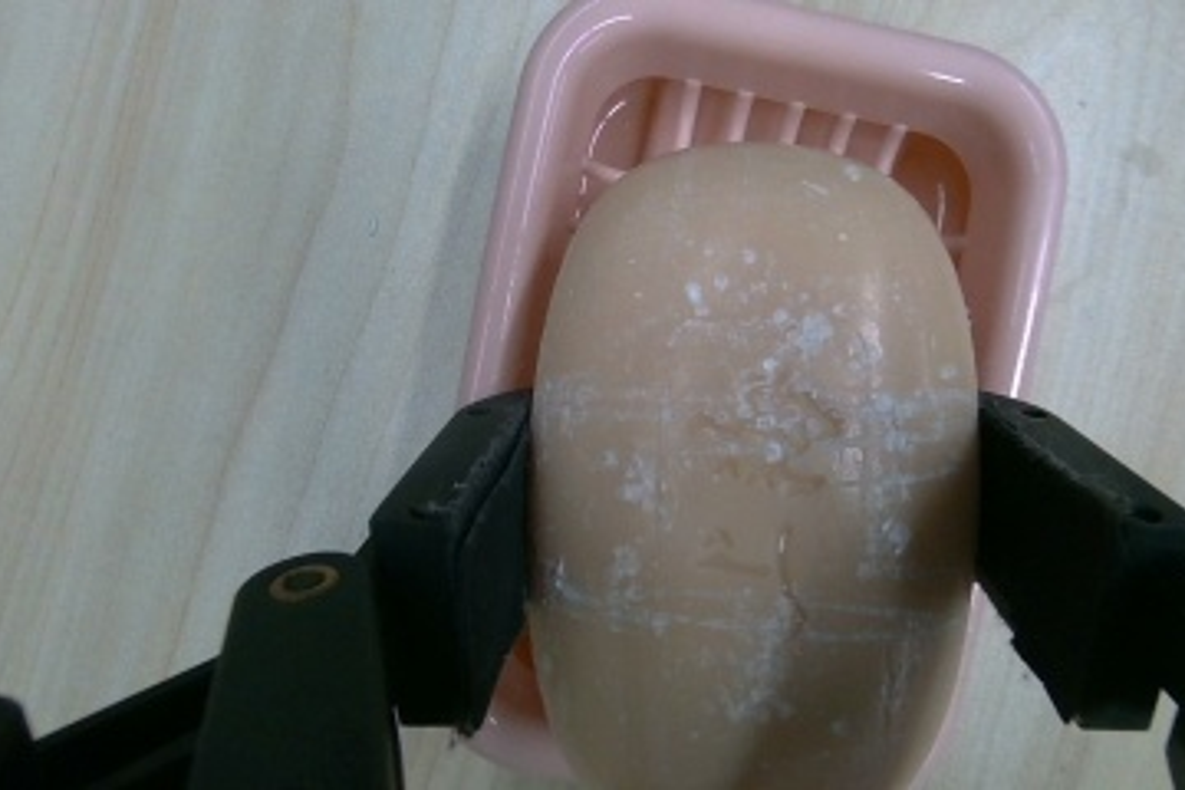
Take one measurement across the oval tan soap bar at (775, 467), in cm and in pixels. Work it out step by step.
Physical size ≈ 5.1 cm
Edges: (534, 467), (975, 467)
Size in the image = 975 − 534 = 441 px
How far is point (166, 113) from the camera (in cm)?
13.1
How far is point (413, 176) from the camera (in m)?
0.13
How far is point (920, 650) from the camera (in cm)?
7.8
